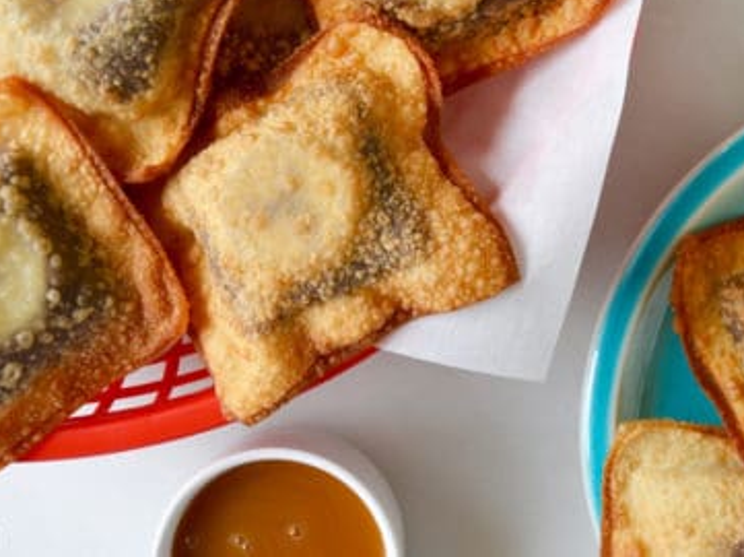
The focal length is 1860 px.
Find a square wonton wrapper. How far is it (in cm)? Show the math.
Pixel: (326, 219)
Edges: (219, 397), (425, 58)
Span in the image = √((425 − 219)² + (397 − 58)²) = 397 px
Actual span ≈ 11.0 cm
Distance = focal length × actual span / span in the image = 1860 × 11.0 / 397 = 51.5 cm
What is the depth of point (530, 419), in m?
0.578
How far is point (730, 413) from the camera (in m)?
0.545
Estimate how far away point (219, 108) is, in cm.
53.6
